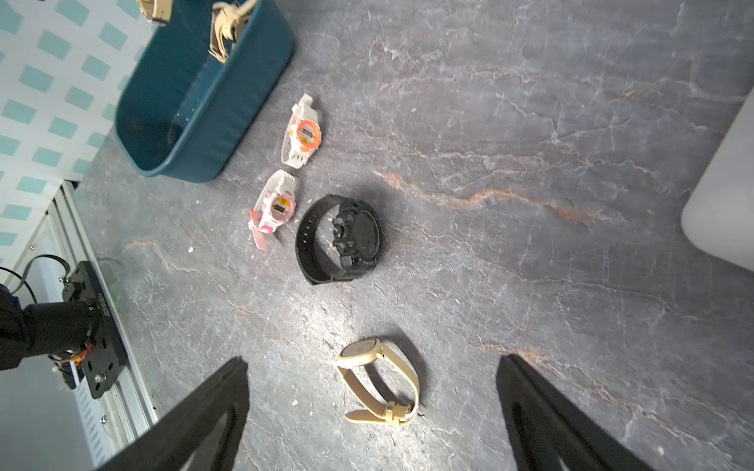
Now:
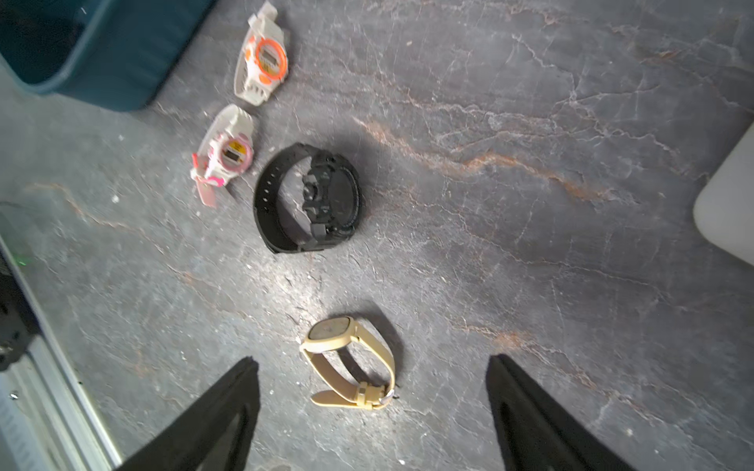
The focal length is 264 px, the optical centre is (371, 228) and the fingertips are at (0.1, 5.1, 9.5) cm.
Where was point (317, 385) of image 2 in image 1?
[350, 405]
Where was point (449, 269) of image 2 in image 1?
[461, 291]
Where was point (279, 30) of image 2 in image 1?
[314, 112]
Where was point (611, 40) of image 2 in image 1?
[580, 88]
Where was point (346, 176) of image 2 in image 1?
[367, 217]
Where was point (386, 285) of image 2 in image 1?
[407, 309]
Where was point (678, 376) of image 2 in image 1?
[701, 388]
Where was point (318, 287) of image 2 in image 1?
[349, 314]
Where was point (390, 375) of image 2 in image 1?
[415, 393]
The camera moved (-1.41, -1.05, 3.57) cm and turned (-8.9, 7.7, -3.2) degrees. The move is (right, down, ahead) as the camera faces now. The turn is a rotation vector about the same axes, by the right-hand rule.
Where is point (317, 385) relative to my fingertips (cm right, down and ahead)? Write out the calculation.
Same point in image 1: (350, 405)
Lens distortion: small
Corrected for the turn = (350, 405) rotated by (8.9, -7.7, 3.2) degrees = (309, 351)
Shift in y = 351 - 385 = -34 px
Pixels from centre = 351 - 228 = 123 px
Depth = (focal length * move down - pixels from centre * move ahead) / shift = (264 * (-1.05) - 123 * 3.57) / (-34) = (-277.2 - 439.11) / (-34) = -716.31 / (-34) = 21.1 cm
Right of the camera ≈ -4.3 cm
Down from the camera ≈ 11.7 cm
Offset = (right, down, depth) - fingertips = (-4.3, 11.7, 21.1) - (0.1, 5.1, 9.5) = (-4.4, 6.6, 11.6) cm
Between the fingers? no
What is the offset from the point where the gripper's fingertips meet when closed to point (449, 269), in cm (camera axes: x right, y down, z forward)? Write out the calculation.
Same point in image 1: (461, 291)
Lens distortion: small
Corrected for the turn = (461, 291) rotated by (8.9, -7.7, 3.2) degrees = (419, 251)
Shift in x = 419 - 449 = -30 px
Pixels from centre = 419 - 371 = 48 px
Depth = (focal length * move right - pixels from centre * move ahead) / shift = (264 * (-1.41) - 48 * 3.57) / (-30) = (-372.24 - 171.36) / (-30) = -543.6 / (-30) = 18.1 cm
Right of the camera ≈ 5.4 cm
Down from the camera ≈ 2.6 cm
Offset = (right, down, depth) - fingertips = (5.4, 2.6, 18.1) - (0.1, 5.1, 9.5) = (5.3, -2.5, 8.6) cm
Between the fingers? no
